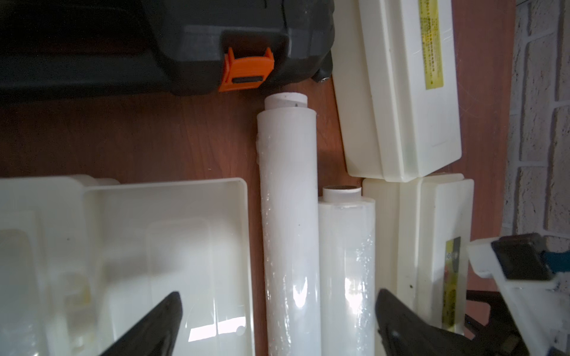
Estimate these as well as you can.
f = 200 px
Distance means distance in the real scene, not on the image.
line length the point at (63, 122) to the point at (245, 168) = 13 cm.
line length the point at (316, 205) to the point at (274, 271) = 6 cm.
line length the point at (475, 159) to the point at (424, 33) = 35 cm.
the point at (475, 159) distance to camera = 40 cm.
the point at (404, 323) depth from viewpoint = 7 cm.
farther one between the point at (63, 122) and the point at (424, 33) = The point at (424, 33).
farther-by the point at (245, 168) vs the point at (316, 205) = 3 cm.
